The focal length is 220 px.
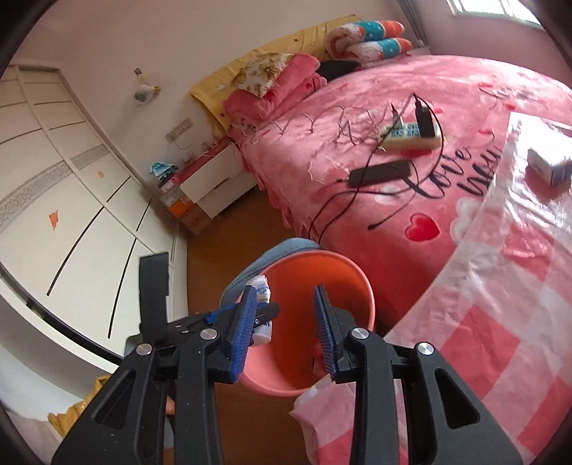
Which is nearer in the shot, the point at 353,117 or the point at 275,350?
the point at 275,350

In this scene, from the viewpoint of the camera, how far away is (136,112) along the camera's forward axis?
1.34 meters

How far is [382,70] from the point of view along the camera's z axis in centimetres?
107.3

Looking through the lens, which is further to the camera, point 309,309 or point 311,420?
point 309,309

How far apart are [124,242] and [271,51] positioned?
1883mm

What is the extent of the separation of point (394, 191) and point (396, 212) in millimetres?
62

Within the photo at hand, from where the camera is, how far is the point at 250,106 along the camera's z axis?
124.4cm

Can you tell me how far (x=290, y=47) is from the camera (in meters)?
1.42

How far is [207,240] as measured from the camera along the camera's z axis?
65.34 inches

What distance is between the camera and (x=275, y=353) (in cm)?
37.4

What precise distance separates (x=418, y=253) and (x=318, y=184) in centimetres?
32.0

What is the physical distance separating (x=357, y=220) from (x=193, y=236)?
1.77m

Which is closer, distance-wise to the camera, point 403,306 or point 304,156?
point 403,306

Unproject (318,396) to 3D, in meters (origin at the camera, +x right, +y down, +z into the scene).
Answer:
(0.024, 0.127, 0.142)

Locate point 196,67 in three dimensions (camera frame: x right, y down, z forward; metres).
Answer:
(-0.769, -1.433, 1.331)

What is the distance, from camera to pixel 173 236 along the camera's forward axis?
1.69 meters

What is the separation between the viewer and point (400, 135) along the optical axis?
44.8 cm
